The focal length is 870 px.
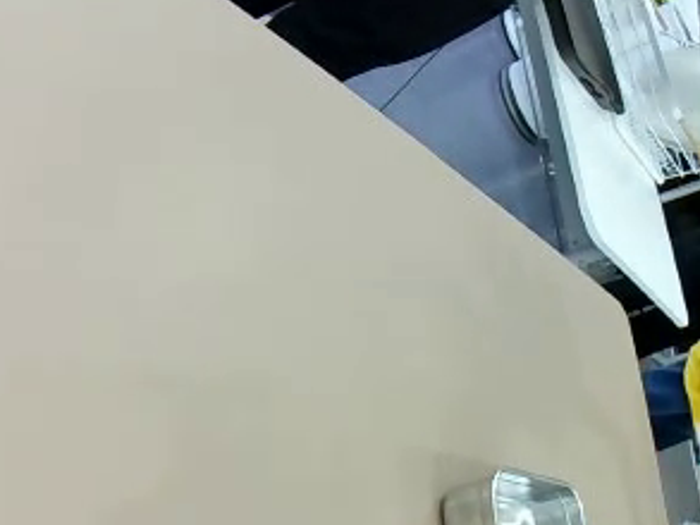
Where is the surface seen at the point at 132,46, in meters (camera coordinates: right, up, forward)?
(-0.143, 0.143, 0.549)

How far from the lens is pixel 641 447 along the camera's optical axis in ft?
3.795

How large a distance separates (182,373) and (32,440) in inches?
4.57

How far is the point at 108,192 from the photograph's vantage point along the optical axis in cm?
48.9

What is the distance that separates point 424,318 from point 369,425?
0.151 m

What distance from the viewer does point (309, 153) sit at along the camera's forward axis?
684 mm

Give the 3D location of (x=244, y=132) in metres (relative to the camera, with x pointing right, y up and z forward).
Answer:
(-0.076, 0.094, 0.619)

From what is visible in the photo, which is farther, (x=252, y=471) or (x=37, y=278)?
(x=252, y=471)

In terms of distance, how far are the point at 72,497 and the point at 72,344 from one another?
0.260 feet

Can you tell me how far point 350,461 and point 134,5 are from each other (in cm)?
34.6

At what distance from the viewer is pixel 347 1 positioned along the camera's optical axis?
1275mm

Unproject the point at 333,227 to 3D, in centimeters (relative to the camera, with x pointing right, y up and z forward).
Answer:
(-1.3, 2.7, 67.6)

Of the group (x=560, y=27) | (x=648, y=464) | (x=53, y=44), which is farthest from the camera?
(x=560, y=27)

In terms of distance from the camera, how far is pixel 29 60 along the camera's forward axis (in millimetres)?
467

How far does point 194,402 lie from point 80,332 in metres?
0.085

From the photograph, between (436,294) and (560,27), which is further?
(560,27)

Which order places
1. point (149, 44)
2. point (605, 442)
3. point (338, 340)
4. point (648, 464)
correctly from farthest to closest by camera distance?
point (648, 464), point (605, 442), point (338, 340), point (149, 44)

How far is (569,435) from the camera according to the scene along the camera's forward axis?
94.5 cm

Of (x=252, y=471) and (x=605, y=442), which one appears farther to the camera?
(x=605, y=442)

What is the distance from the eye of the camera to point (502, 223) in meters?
0.975

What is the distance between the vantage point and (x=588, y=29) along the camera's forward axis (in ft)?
5.341

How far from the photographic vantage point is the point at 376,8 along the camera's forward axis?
4.145ft

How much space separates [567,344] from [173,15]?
2.115ft
